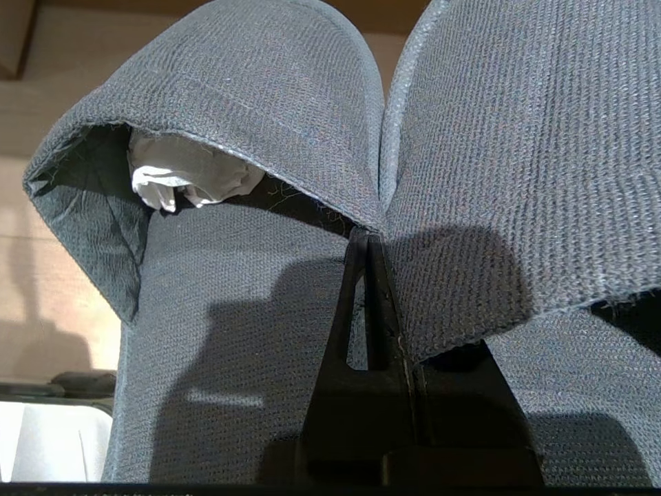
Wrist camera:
From where this photo was taken, how far away is the spot at x=2, y=252, in cm? A rough figure will do. Format: JSON

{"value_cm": 67}

camera to the spot at x=21, y=156 distance pls
Report lengths in cm. A rough figure will do. Format: JSON

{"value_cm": 69}

distance camera the spot at x=8, y=109
Report lengths in cm. A rough figure will do. Format: JSON

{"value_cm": 71}

How far from the camera would you say the spot at x=63, y=283 is, in cm? A rough figure will do. Format: JSON

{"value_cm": 65}

What's the range from the camera to the spot at x=54, y=21, in cm? A rough figure will do. Format: JSON

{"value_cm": 73}

Measure how far the spot at x=21, y=156 and the spot at x=54, y=21 are from each other. Report lengths in cm. A rough figure will do. Format: JSON

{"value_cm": 23}

